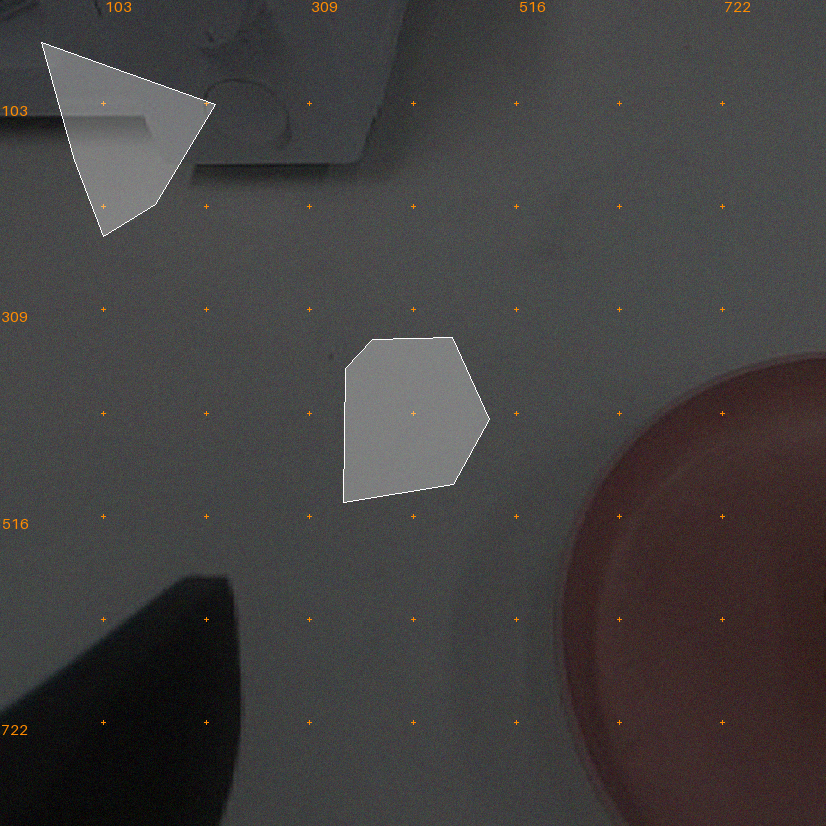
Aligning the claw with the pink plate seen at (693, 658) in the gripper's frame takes four centimetres right and fifteen centimetres down.
